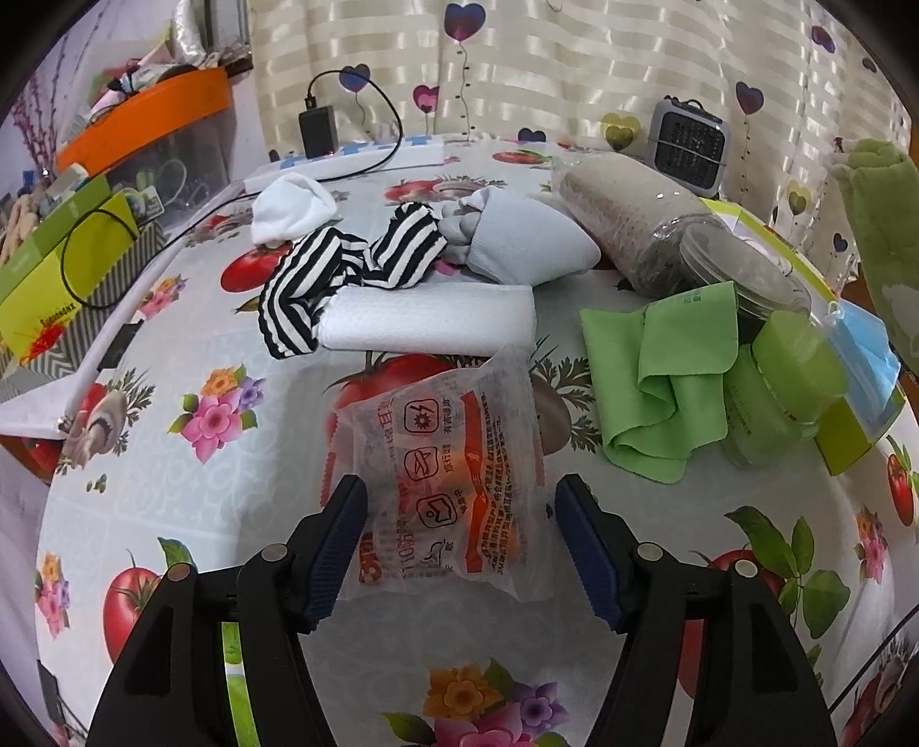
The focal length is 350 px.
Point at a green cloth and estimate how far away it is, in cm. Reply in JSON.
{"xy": [659, 361], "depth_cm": 12.8}
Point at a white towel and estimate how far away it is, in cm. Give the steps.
Position in the image: (429, 317)
Opposite edges: (322, 314), (535, 321)
Span in the image = √((535 − 322)² + (321 − 314)²) = 213 px
Physical span ≈ 9.8 cm
Distance from the camera = focal length × physical span / span in the image = 350 × 9.8 / 213 = 16.1 cm
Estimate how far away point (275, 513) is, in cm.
11.6
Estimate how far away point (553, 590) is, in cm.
10.0
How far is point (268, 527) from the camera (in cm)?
11.2
